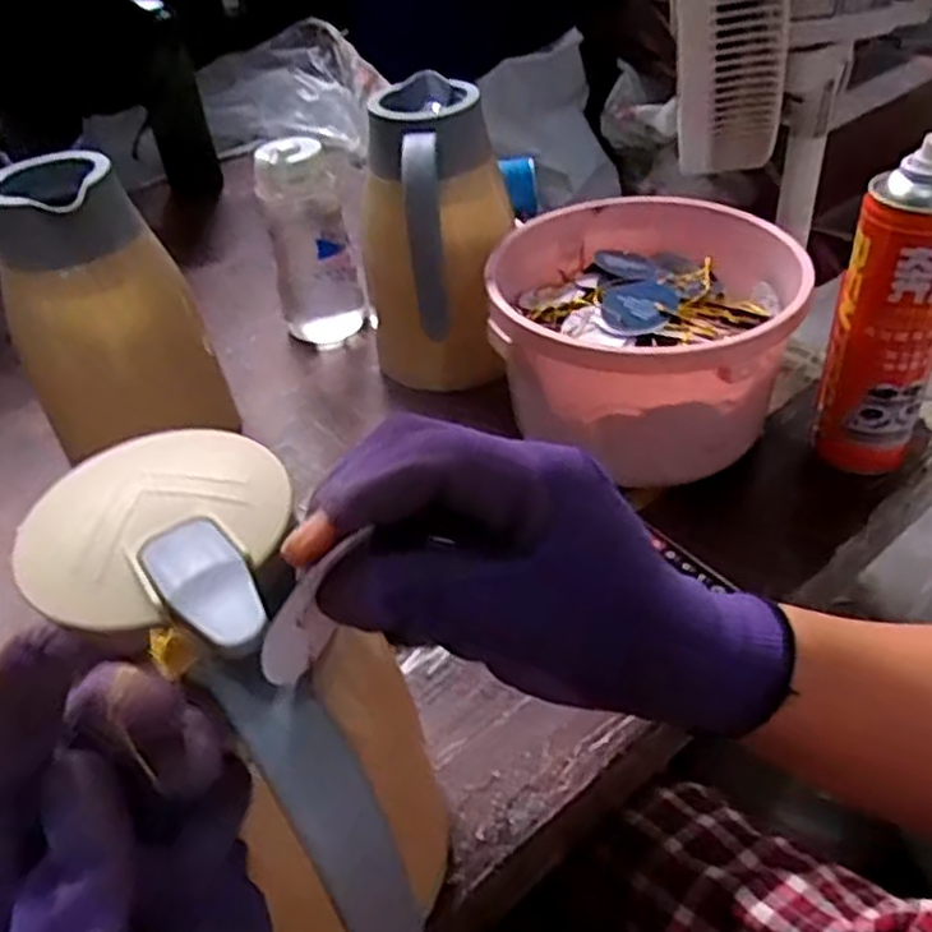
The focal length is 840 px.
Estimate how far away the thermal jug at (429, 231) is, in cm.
70.2
